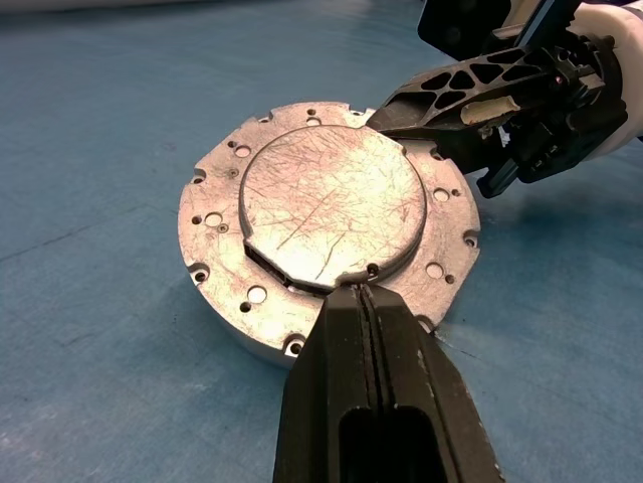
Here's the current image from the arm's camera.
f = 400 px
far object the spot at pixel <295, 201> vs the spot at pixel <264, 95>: spot at pixel <264, 95>
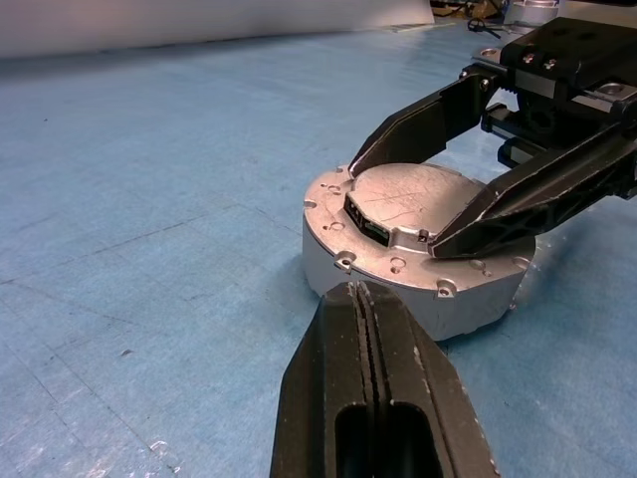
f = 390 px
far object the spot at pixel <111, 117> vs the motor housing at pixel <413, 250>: spot at pixel <111, 117>
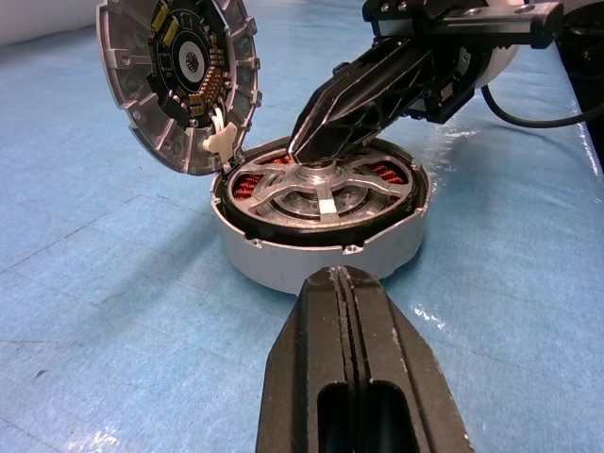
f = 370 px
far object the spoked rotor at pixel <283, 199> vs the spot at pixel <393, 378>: spoked rotor at pixel <283, 199>
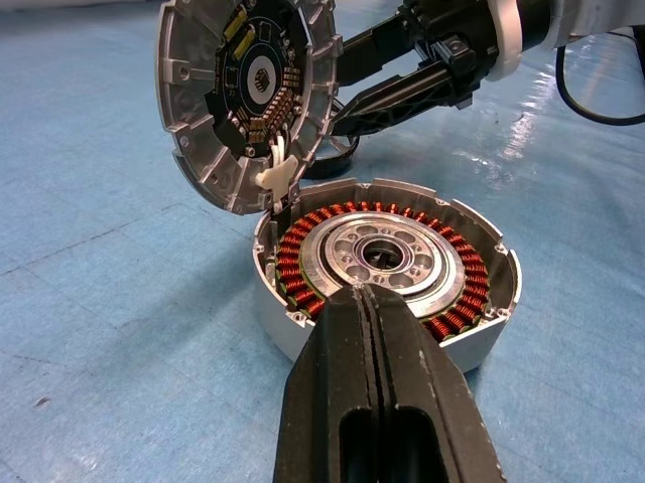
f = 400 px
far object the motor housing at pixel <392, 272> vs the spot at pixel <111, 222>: spot at pixel <111, 222>
